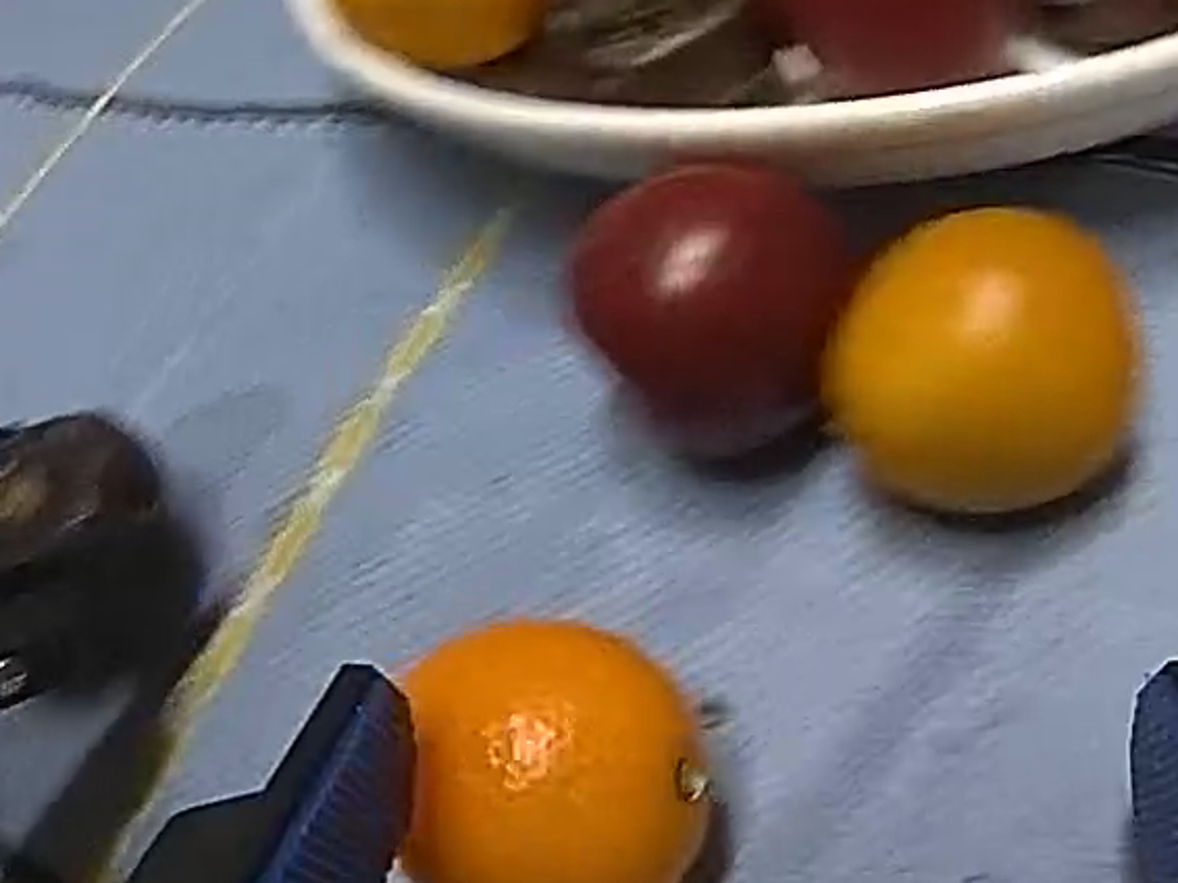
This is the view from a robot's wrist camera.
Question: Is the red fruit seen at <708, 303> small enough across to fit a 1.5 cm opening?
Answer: no

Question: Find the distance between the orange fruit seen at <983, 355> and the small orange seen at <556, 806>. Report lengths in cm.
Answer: The distance from the orange fruit seen at <983, 355> to the small orange seen at <556, 806> is 6.9 cm.

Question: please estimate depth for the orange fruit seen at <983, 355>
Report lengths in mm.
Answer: Seen from the camera, the orange fruit seen at <983, 355> lies at a depth of 145 mm.

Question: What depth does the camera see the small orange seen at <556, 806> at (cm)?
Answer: From where the picture was taken, the small orange seen at <556, 806> is about 12.2 cm away.

